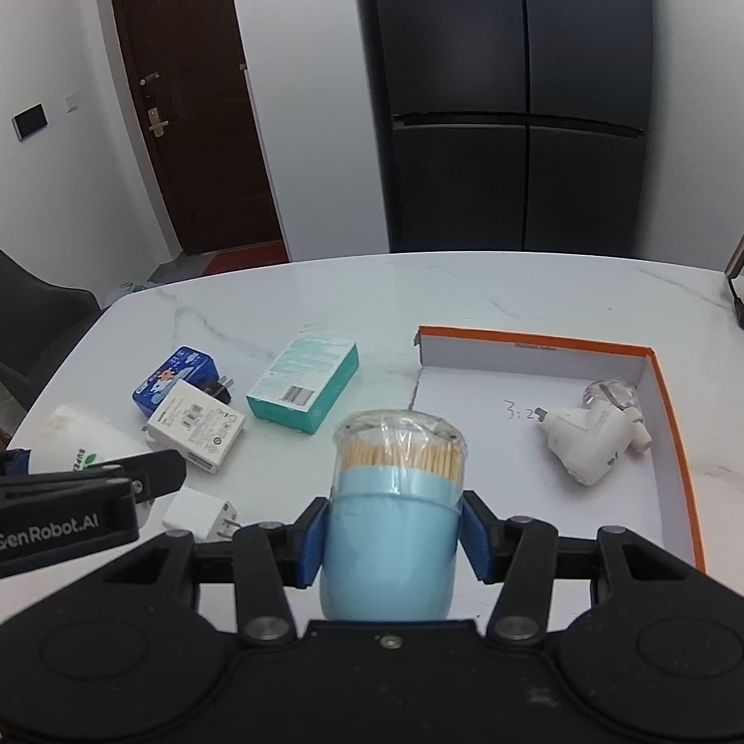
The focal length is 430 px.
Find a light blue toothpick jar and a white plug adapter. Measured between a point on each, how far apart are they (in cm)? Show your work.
Light blue toothpick jar: pixel (392, 503), depth ≈ 11.4 cm
White plug adapter: pixel (590, 438), depth ≈ 28.9 cm
Gap across the image ≈ 14.5 cm
Depth gap = 28.9 - 11.4 = 17.5 cm
Straight-line distance = √(gap across the image² + depth gap²) = √(14.5² + 17.5²) = 22.7 cm
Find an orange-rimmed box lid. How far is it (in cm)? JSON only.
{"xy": [664, 403], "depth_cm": 31.2}
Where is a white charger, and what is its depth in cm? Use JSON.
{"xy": [201, 512], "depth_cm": 30.7}
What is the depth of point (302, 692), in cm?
4.4
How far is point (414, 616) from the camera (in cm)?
10.3
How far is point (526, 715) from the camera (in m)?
0.039
